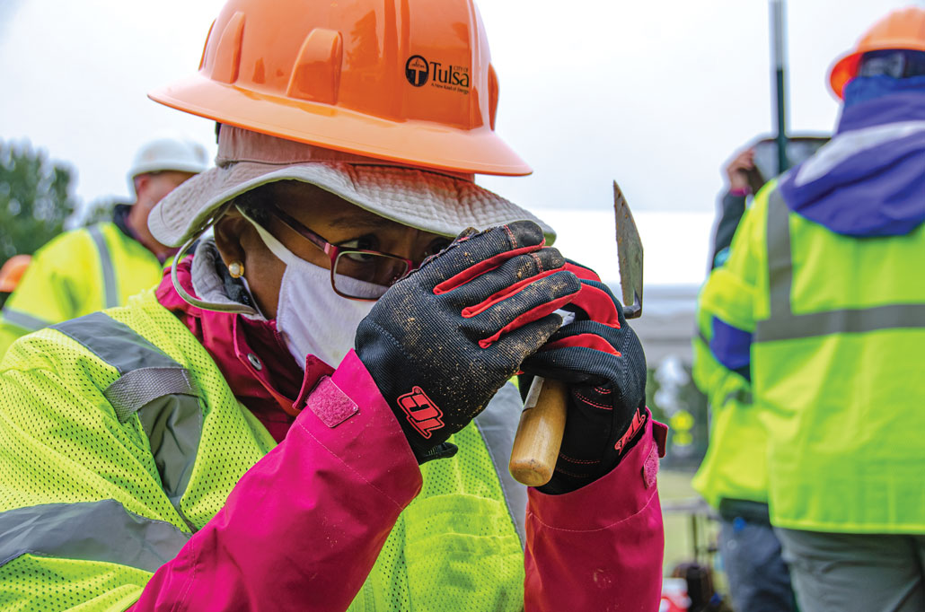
distance from camera to point (863, 294) in centimeters? Round it. Spell it out. one hundred fifty-nine centimetres
Need depth of the black and red work glove near (462, 328) from the camera. In centimeters, please. Round it. Spell it out. ninety centimetres
dist the eyeglasses near (352, 264) to point (541, 398) in centimeters? Round it. Spell it out. twenty-three centimetres
What distance is there between the black and red work glove near (462, 328) and the white sun hat near (337, 178) in centimeters? Round it. Spell it out. twenty-two centimetres
What's the depth of the white sun hat near (337, 178) in this frame in centimeters? Round it. Spell it out. one hundred five centimetres
Please tell me whether the eyeglasses near (352, 264) or point (541, 398) is farther from the camera. the eyeglasses near (352, 264)
